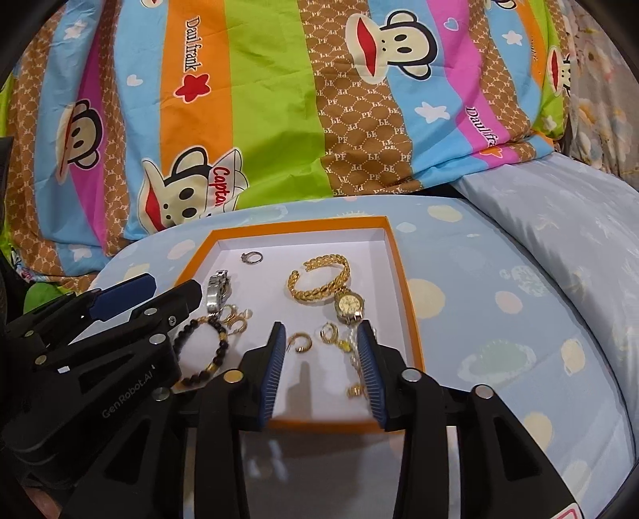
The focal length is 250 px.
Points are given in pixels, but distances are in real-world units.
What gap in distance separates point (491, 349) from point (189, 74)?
0.57 meters

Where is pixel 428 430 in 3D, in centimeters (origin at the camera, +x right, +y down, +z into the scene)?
(2.9, 4.4, 5.2)

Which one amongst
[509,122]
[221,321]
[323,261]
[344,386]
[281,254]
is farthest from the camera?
[509,122]

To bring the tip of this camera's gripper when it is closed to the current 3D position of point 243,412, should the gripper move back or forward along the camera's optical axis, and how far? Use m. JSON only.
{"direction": "back", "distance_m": 0.066}

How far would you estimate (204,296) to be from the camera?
0.763 ft

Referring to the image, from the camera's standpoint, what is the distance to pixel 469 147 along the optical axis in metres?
0.34

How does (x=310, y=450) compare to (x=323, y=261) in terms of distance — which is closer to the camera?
(x=310, y=450)

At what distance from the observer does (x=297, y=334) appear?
0.616ft

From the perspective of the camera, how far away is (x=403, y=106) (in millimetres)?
347

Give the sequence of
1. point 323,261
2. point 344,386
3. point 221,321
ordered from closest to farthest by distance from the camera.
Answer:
point 344,386
point 221,321
point 323,261

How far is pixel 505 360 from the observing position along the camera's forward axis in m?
0.14

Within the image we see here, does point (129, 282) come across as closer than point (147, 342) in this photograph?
No

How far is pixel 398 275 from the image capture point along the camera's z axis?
200 millimetres

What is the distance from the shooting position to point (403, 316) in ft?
0.57

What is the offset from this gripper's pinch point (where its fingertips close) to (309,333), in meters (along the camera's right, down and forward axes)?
(-0.010, 0.014, 0.060)

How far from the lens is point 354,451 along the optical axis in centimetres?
11.5

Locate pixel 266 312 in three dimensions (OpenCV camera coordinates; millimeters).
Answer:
(-48, 38, 210)

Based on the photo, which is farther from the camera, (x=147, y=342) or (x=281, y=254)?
(x=281, y=254)

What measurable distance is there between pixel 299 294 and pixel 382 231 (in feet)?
0.39

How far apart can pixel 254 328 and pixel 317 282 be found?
73mm

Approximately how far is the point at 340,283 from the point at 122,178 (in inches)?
20.44

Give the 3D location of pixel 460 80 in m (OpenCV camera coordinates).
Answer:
(0.286, -0.388, 0.336)

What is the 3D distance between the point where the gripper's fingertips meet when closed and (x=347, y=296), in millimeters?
67

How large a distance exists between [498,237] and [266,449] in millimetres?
326

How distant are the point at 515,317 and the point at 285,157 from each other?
0.37 metres

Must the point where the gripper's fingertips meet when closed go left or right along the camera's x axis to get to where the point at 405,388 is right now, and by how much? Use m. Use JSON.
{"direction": "right", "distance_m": 0.027}

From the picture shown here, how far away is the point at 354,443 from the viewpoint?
0.12m
